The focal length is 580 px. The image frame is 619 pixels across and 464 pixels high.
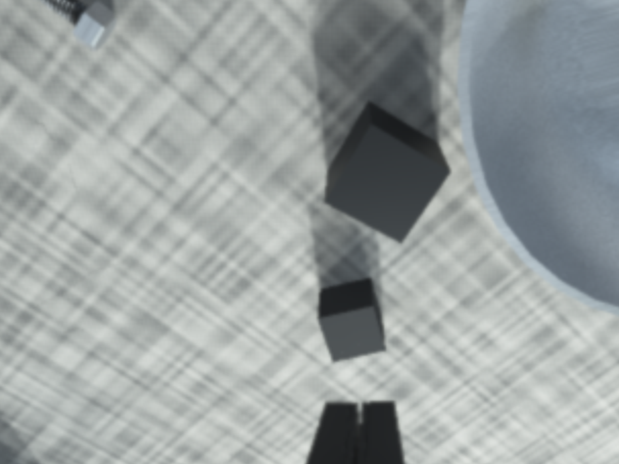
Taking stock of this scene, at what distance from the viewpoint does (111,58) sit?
0.206 metres

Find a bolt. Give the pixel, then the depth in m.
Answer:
(76, 11), 0.192 m

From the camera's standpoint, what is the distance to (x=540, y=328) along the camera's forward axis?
0.797 ft

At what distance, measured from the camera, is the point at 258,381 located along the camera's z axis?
0.865 ft

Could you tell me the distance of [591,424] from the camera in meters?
0.266

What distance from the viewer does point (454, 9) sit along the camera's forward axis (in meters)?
0.191

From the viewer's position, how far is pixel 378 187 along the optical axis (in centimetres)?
18.7

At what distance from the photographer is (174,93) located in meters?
0.210

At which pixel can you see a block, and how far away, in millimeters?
[385, 172], 185 millimeters
